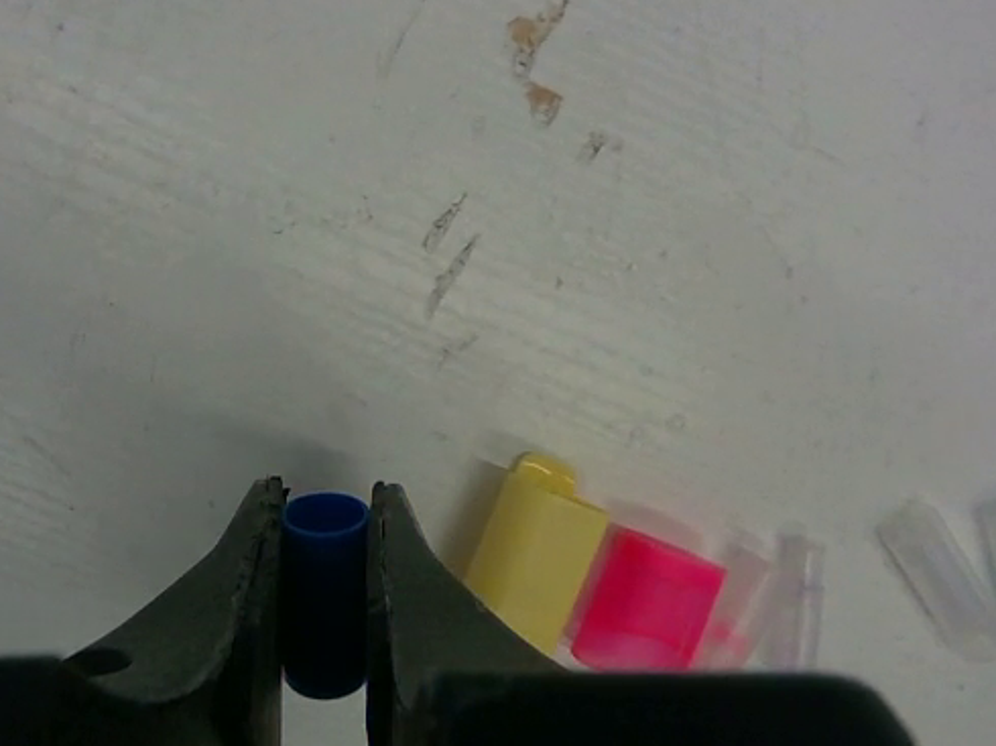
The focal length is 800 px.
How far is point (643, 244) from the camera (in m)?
0.173
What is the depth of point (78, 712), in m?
0.038
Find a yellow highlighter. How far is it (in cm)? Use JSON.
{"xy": [543, 533], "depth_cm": 16.0}
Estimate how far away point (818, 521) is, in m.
0.188
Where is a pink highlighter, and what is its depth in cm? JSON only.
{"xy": [651, 594], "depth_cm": 16.9}
